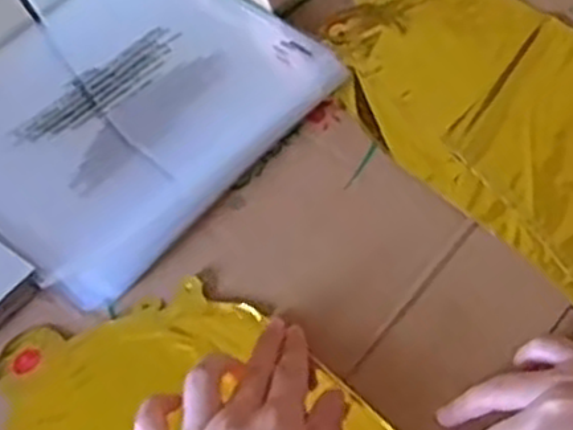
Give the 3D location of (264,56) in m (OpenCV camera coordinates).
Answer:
(-0.012, -0.103, 0.609)

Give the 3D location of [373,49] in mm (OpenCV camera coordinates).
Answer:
(59, -111, 611)

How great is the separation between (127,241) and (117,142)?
0.074 metres

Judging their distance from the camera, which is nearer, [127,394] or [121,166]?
[127,394]

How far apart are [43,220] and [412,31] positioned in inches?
10.11

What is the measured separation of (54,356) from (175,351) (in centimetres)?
6.9

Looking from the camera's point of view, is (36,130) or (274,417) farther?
(36,130)

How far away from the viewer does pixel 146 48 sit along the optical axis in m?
0.645

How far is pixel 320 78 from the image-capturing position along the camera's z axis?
0.597 meters

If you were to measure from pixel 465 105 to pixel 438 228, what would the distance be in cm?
8.8

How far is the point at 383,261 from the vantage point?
1.757ft

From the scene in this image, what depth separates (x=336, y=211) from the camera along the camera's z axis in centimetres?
55.9

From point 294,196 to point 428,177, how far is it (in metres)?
0.083

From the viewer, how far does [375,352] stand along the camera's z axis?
511 mm

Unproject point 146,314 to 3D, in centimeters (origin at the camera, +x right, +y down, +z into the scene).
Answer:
(-7.6, 5.6, 55.2)

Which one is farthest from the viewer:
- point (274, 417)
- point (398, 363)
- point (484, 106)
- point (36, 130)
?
point (36, 130)

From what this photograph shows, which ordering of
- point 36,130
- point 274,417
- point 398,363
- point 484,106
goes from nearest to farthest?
point 274,417
point 398,363
point 484,106
point 36,130

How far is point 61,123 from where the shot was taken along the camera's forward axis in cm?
62.9

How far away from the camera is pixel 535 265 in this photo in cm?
50.3

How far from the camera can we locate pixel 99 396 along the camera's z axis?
0.533m

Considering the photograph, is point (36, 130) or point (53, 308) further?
point (36, 130)

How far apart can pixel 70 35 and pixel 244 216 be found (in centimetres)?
22.2

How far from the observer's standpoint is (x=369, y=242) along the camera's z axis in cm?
54.4
